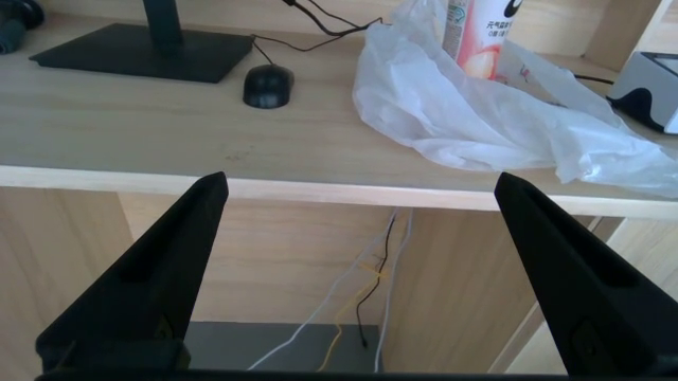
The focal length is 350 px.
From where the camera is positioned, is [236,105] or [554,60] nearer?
[236,105]

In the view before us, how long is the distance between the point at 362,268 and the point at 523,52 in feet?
2.26

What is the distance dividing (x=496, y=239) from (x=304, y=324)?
80.4 centimetres

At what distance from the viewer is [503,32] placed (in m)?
0.31

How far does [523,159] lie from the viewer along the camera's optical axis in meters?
0.28

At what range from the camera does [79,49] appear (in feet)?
1.45

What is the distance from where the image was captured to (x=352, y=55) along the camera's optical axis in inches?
21.48

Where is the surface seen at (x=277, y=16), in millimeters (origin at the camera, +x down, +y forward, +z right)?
(-330, 630, -107)

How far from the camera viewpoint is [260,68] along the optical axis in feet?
1.26

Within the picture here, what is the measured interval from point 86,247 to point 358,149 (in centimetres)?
69.1

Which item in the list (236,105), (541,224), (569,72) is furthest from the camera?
(569,72)

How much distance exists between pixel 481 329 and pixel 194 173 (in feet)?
1.51

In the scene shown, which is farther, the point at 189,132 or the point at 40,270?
the point at 40,270

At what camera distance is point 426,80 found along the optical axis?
298 millimetres

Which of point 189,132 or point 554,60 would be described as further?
point 554,60

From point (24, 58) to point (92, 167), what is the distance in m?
0.30

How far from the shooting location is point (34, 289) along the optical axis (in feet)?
2.03

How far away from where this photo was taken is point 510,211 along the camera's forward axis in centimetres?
12.1

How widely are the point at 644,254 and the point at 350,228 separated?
0.63 metres

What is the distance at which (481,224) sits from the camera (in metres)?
0.52

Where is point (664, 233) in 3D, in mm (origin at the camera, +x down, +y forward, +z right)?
(32, 313, 299)

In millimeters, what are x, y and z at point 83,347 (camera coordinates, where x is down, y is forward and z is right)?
(27, 64, -46)

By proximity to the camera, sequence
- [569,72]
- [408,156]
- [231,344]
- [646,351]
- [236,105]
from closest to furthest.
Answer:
1. [646,351]
2. [408,156]
3. [236,105]
4. [569,72]
5. [231,344]
